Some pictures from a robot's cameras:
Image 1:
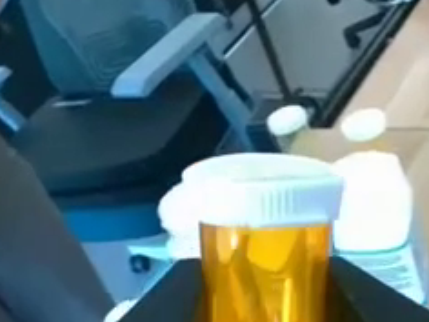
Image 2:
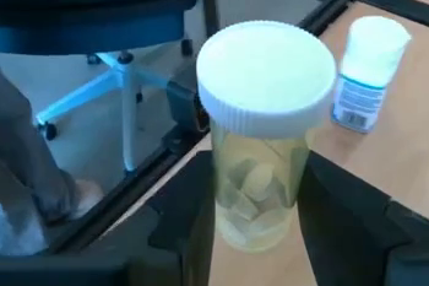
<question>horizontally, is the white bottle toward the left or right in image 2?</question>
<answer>Right.</answer>
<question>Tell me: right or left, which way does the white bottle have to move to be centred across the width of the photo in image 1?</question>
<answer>Left.</answer>
